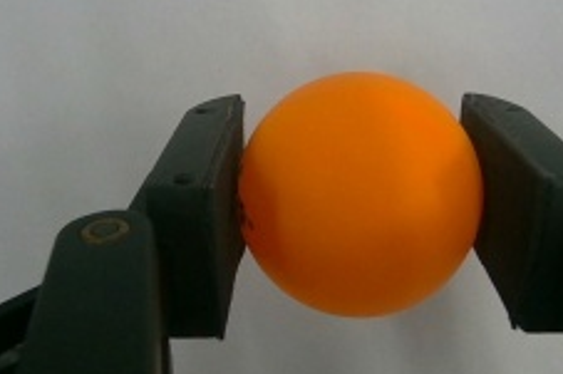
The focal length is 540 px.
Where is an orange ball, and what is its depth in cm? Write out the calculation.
Pixel: (360, 182)
Opposite edges: (347, 75), (375, 314)
Apparent span = √((375 − 347)² + (314 − 75)²) = 241 px
Physical span ≈ 4.1 cm
Depth = focal length × physical span / apparent span = 540 × 4.1 / 241 = 9.2 cm
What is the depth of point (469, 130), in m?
0.10
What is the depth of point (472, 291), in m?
0.13
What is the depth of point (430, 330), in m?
0.14
